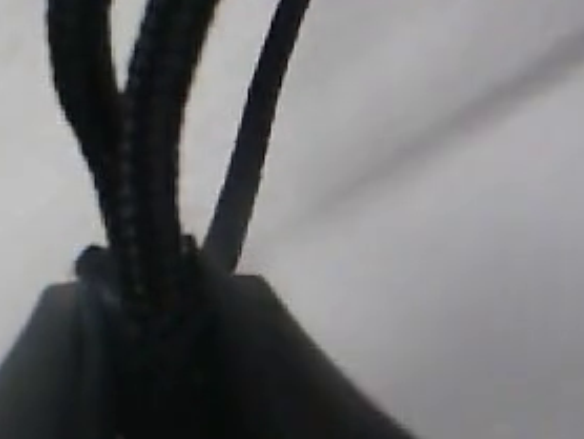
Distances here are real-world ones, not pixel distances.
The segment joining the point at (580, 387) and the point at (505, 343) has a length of 1.9cm.
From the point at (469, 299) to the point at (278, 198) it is 5.4cm.
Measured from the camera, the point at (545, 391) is 26.5cm away.
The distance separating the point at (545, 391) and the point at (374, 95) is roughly 8.3cm.
